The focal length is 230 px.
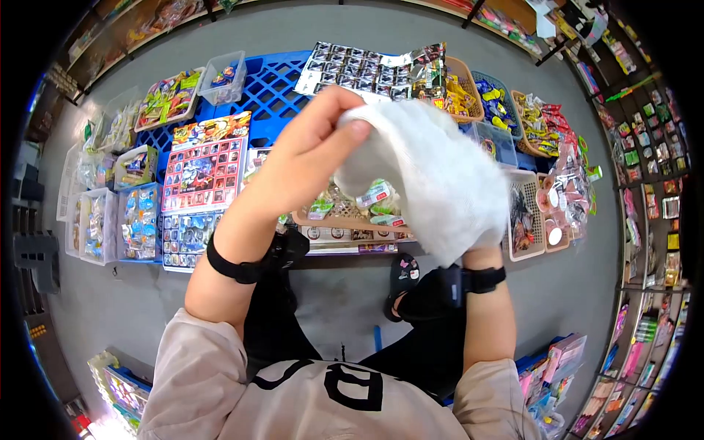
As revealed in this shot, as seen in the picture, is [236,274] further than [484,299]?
No

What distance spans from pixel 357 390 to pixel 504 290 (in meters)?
0.247

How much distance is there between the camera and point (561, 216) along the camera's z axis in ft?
2.141

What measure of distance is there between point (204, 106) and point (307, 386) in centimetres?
92.9

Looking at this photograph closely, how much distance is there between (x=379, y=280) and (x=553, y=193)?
0.787 metres

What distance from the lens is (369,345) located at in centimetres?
78.6

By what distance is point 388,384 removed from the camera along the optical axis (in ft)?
0.789

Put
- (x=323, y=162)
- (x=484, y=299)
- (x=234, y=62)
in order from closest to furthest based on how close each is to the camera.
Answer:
(x=323, y=162) < (x=484, y=299) < (x=234, y=62)

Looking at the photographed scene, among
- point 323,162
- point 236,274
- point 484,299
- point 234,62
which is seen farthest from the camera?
point 234,62

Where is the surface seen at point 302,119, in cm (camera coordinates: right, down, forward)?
(-3.6, -7.6, 14.5)

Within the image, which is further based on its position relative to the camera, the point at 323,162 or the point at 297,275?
the point at 297,275

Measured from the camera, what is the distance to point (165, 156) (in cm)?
60.5

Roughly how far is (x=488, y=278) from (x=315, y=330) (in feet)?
2.199

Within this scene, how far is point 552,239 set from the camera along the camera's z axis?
0.654 m

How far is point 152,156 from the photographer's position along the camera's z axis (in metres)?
0.554

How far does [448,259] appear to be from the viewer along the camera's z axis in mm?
226

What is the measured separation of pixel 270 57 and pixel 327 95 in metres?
0.845

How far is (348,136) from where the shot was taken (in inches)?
6.12

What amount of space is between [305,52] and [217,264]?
2.897 feet

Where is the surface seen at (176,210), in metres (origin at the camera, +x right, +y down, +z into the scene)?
(-0.594, -0.059, 0.583)

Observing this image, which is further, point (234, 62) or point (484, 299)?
point (234, 62)

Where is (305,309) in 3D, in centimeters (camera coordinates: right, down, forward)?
(-17.2, 29.2, 75.9)

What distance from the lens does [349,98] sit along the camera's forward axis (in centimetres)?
15.0
